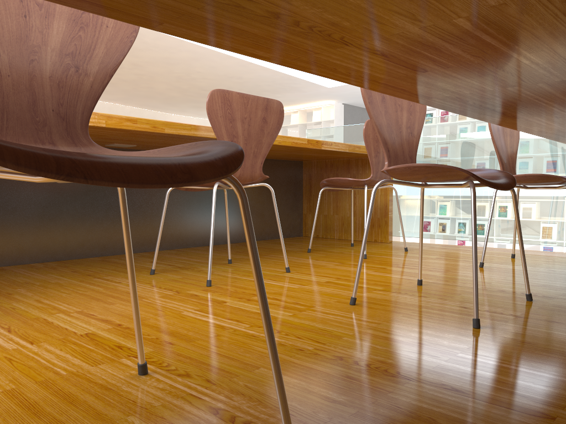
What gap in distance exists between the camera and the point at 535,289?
1.65 meters

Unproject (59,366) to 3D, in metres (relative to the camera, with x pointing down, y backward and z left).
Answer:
(0.29, -0.92, 0.42)

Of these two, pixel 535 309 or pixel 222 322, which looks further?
pixel 535 309

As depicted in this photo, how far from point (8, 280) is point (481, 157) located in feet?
8.25

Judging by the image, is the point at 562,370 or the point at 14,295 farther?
the point at 14,295

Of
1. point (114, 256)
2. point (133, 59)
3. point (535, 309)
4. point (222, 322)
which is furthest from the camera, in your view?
point (133, 59)

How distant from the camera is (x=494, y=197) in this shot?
2.14 metres

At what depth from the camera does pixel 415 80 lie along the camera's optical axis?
3.30 feet

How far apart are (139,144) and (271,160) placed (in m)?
1.20

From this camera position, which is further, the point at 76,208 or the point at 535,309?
the point at 76,208

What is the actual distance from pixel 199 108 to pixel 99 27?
11.4m

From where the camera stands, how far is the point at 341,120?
434 inches

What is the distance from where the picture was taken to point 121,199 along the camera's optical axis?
804mm

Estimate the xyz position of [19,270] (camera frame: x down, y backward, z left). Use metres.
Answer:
(0.25, -2.05, 1.10)

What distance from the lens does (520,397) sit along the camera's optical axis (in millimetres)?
782

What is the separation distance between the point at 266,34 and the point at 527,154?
2.47m

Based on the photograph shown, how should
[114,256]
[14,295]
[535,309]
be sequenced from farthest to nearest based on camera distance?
[114,256] → [14,295] → [535,309]

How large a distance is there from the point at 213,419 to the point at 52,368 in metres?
0.39

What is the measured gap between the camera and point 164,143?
2287 millimetres

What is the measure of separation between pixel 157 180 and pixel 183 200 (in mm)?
2409

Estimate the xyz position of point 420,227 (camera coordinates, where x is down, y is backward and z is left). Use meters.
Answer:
(0.05, -1.67, -0.47)

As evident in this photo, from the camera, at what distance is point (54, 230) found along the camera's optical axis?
232 centimetres

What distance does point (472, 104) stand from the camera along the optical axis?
1279mm
